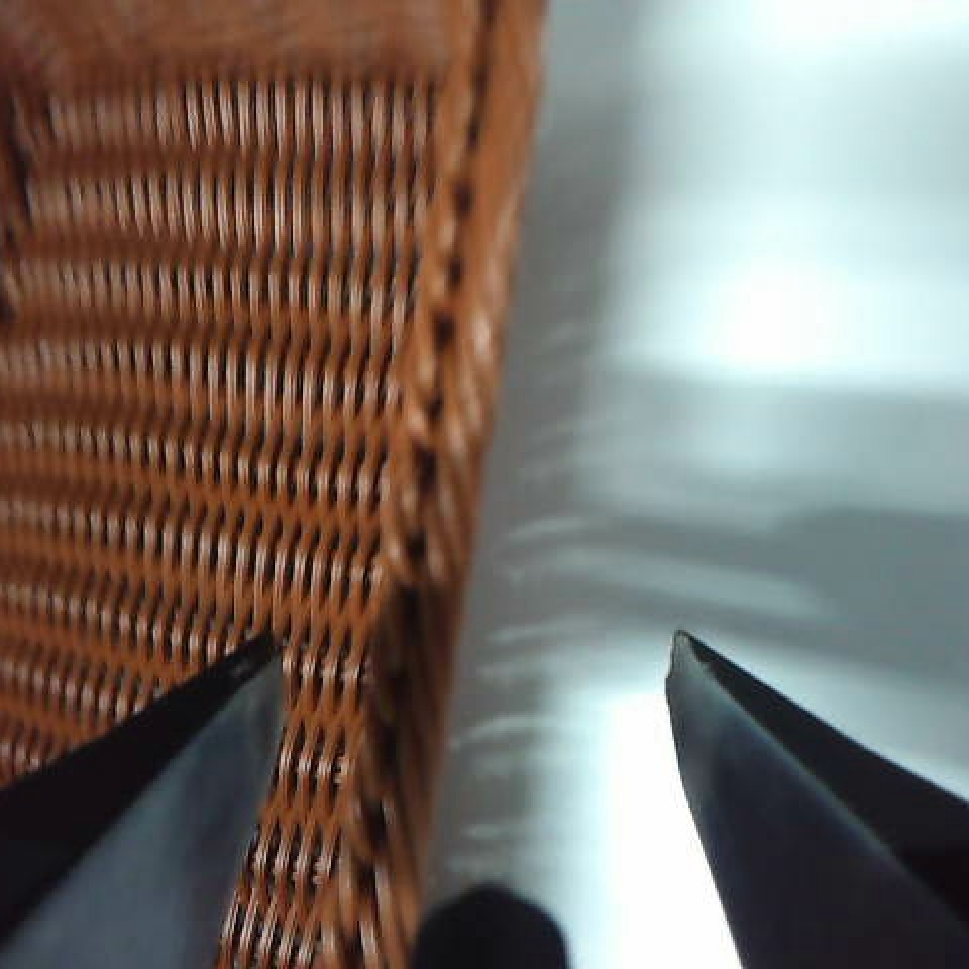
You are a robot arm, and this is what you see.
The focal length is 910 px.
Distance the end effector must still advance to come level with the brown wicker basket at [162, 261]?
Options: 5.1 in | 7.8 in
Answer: 5.1 in
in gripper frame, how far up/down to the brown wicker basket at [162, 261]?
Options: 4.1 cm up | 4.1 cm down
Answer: 4.1 cm up
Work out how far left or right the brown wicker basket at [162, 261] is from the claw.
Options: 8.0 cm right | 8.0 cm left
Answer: 8.0 cm left
